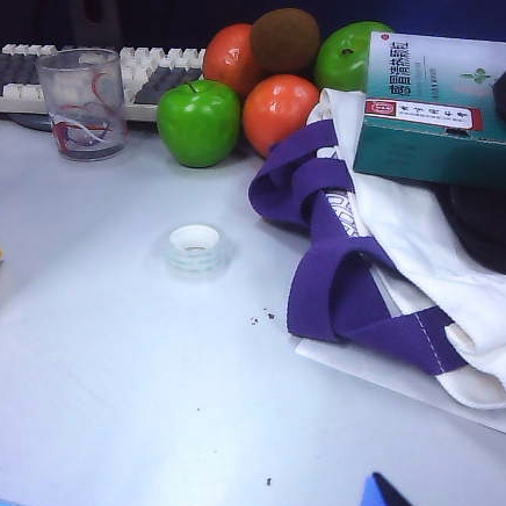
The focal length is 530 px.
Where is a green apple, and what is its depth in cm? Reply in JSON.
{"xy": [200, 121], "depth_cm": 47.1}
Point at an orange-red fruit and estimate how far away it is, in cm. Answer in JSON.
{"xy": [282, 114], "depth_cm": 46.5}
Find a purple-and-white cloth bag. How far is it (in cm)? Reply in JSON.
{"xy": [392, 280], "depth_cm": 28.6}
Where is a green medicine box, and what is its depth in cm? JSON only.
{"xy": [446, 111], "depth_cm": 33.0}
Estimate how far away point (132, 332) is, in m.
0.323
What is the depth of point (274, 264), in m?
0.376
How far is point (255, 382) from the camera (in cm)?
28.6
